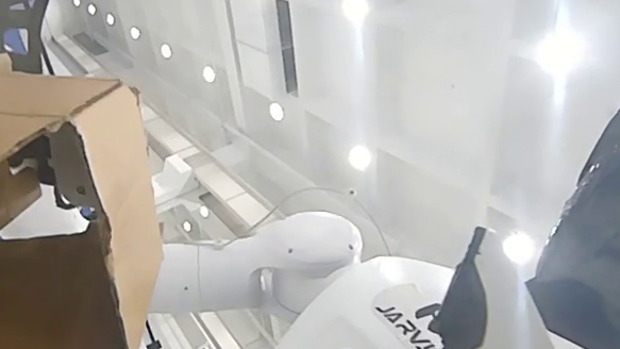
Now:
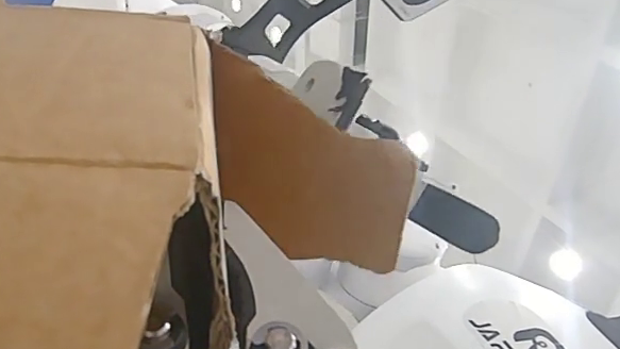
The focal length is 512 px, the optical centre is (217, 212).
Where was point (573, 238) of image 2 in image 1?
[521, 223]
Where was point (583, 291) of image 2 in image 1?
hidden
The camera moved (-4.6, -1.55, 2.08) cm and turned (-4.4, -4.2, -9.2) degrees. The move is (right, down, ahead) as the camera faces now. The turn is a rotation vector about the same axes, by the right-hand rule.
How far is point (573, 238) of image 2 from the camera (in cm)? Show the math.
Same point in image 1: (521, 223)
Lens distortion: too large to triangulate
Depth by eye ≈ 444.9 cm
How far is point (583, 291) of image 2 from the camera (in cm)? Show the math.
Same point in image 1: hidden, so can't triangulate
Depth by eye ≈ 429.8 cm
